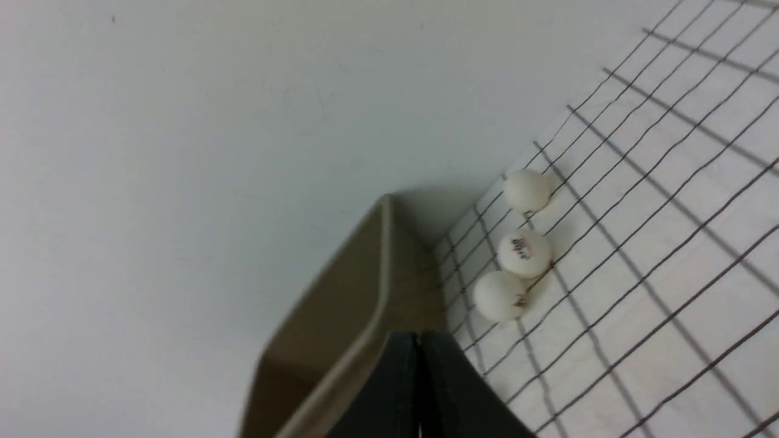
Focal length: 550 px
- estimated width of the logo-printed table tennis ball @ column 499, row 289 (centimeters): 4.1
